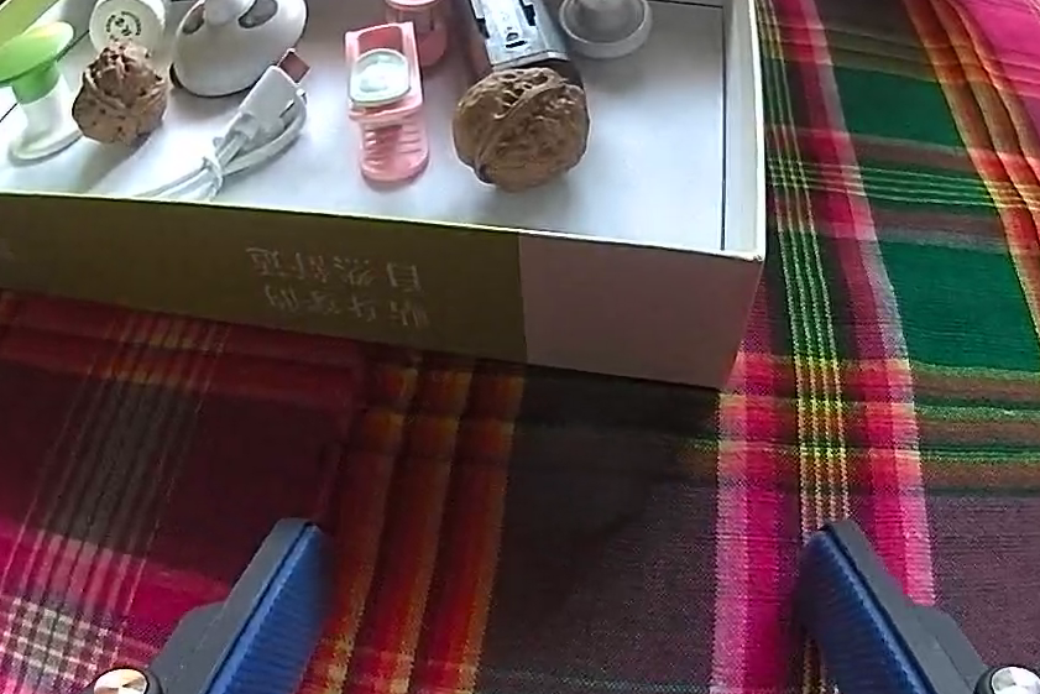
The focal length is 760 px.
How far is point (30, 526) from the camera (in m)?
0.12
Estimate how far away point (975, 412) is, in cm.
13.7
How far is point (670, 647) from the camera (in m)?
0.11
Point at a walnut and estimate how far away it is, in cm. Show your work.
Position in the image: (521, 121)
Edges: (453, 137), (587, 119)
Apparent size = √((587 − 453)² + (137 − 119)²) = 135 px
True size ≈ 2.9 cm
Distance = focal length × true size / apparent size = 760 × 2.9 / 135 = 16.3 cm
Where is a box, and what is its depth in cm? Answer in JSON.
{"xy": [631, 261], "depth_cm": 11.7}
